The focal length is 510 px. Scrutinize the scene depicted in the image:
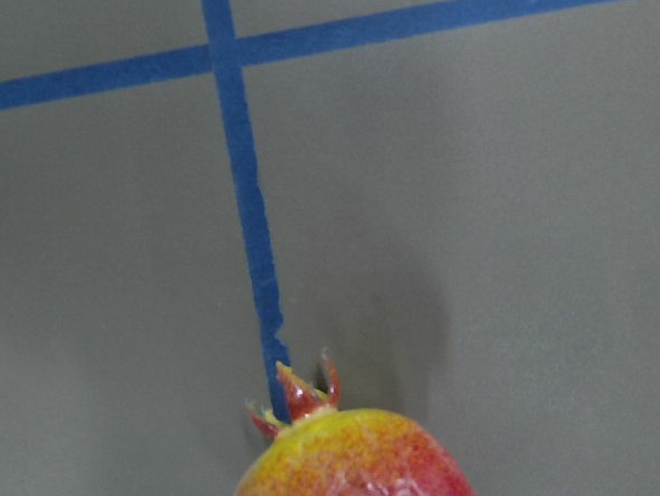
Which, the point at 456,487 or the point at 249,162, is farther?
the point at 249,162

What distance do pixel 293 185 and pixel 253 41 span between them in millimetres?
53

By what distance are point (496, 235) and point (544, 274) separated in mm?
23

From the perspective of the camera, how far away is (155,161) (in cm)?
18.4

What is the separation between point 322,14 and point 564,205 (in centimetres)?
11.0

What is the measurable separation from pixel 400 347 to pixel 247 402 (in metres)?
0.062

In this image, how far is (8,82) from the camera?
18.1 cm

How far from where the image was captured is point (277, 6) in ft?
0.582

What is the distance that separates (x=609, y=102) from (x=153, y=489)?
224mm

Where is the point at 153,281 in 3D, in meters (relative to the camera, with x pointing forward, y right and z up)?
(0.190, -0.066, -0.012)

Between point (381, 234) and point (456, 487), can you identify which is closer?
point (456, 487)

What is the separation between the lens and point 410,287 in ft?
0.623

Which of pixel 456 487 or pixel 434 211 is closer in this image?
pixel 456 487

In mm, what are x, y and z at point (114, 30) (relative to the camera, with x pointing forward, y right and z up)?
(178, -76, 77)

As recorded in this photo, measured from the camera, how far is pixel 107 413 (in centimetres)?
19.8

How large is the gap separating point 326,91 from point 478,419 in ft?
0.442

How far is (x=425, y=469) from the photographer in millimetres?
159

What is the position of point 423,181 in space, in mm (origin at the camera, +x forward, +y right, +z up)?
(185, 34, 24)

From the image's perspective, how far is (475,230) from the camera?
187 mm

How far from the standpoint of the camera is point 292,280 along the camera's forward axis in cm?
19.0

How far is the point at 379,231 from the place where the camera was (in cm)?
18.7
